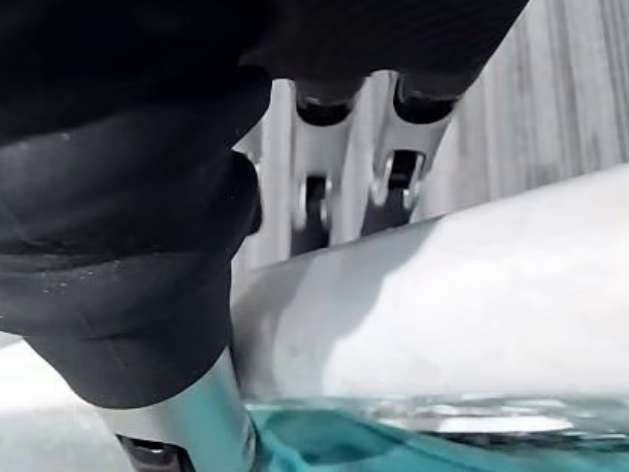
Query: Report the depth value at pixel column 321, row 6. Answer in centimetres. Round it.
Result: Roughly 6 cm from the viewpoint.
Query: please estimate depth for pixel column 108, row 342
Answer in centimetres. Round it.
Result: 6 cm from the camera.
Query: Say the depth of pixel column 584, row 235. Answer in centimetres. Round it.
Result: The camera is 7 cm from pixel column 584, row 235.
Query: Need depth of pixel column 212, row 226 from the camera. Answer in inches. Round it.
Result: That's 2 in.
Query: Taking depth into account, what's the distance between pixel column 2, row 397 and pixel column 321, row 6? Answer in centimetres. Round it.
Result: 17 cm
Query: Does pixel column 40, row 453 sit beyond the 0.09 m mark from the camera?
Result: Yes.
